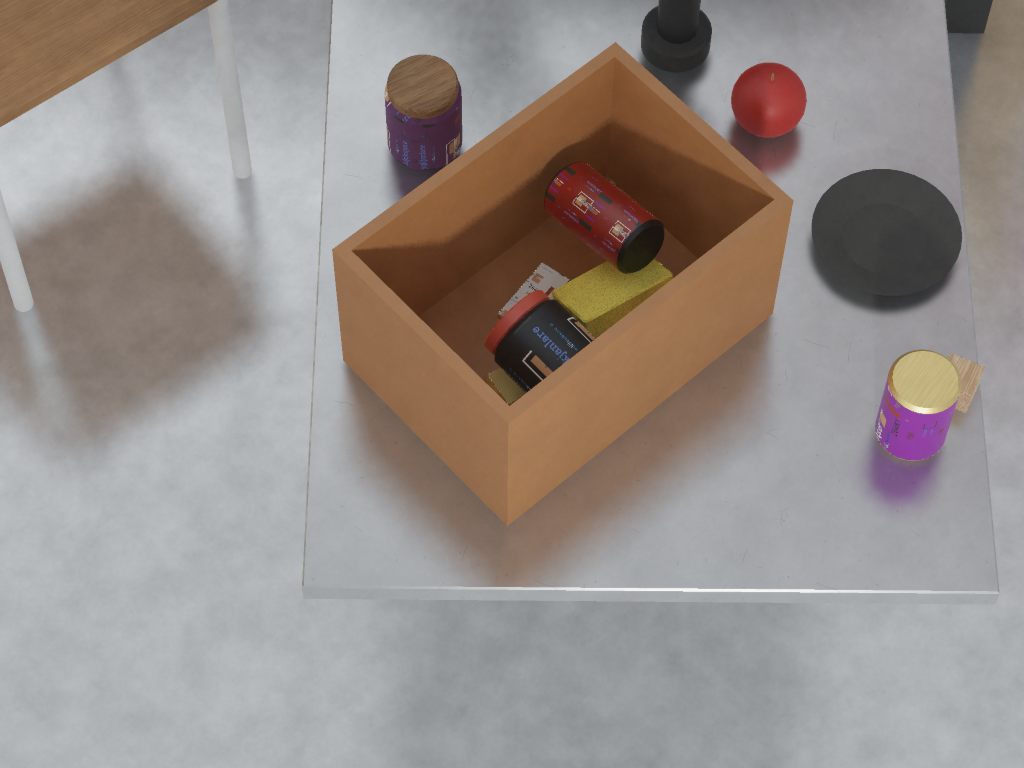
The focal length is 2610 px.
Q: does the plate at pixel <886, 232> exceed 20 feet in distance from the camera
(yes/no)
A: no
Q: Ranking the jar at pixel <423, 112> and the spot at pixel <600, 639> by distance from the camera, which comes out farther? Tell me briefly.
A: The spot at pixel <600, 639> is deeper.
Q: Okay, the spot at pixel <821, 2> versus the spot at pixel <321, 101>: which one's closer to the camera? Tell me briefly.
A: The spot at pixel <821, 2> is nearer the lens.
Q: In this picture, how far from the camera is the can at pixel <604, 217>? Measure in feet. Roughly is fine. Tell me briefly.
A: About 9 feet.
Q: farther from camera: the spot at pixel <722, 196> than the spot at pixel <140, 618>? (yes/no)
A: no
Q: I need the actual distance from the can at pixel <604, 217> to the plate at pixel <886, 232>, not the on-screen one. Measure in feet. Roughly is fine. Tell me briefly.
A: I get 1 foot.
